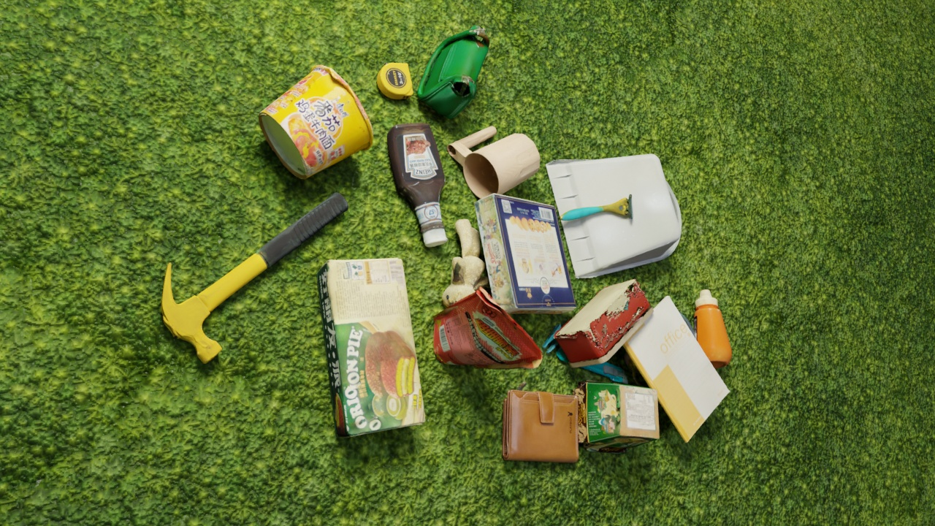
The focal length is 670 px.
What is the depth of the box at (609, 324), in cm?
111.1
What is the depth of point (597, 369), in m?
1.129
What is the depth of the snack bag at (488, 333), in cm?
94.0
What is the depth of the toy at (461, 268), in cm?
104.7
